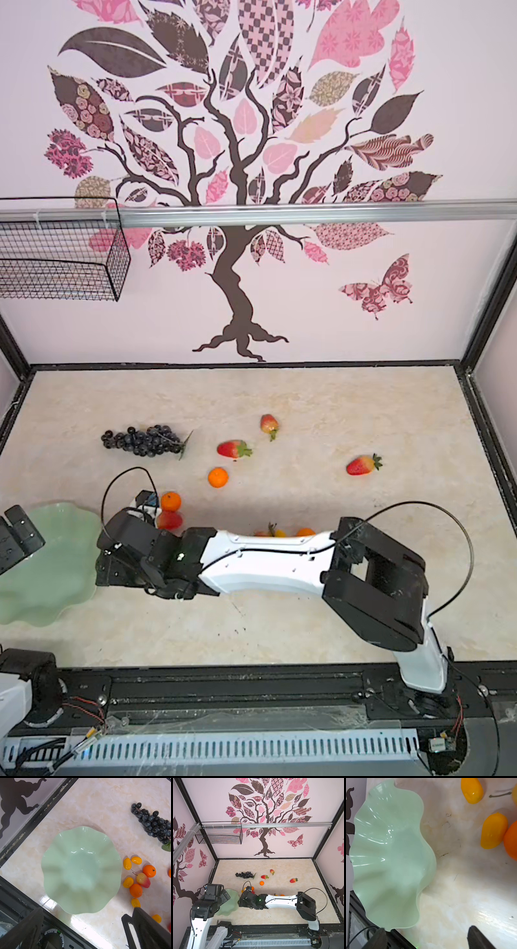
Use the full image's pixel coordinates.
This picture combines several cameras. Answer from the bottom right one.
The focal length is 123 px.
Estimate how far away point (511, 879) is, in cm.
14.5
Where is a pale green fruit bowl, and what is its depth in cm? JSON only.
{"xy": [389, 838], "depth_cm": 28.7}
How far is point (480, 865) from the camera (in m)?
0.166
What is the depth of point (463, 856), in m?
0.181
